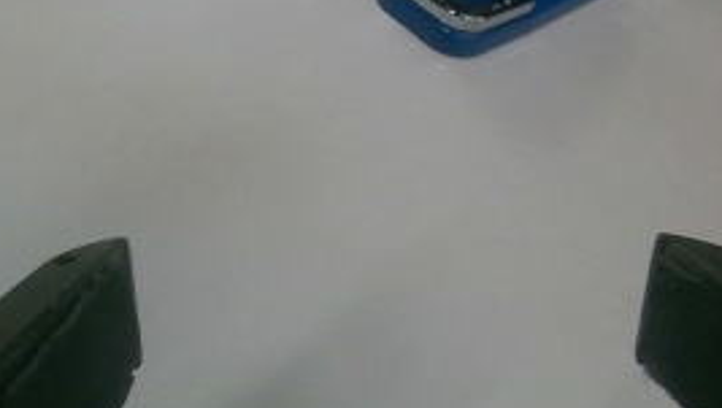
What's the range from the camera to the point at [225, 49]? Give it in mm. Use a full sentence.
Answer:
In camera coordinates, the point at [225, 49] has a depth of 233 millimeters.
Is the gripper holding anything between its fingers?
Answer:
No, the space between the fingers is empty.
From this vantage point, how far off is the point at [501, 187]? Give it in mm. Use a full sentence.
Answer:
The distance between the lens and the point at [501, 187] is 213 millimeters.
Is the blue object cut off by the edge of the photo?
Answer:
Yes, by the top edge.
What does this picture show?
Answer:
A close view of a plain whitish surface, with two dark gripper fingers at the lower corners and part of a blue object with a shiny silvery section at the top edge.
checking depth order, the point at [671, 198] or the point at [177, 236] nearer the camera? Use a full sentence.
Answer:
Of the point at [177, 236] and the point at [671, 198], the one nearer the lens is the point at [177, 236].
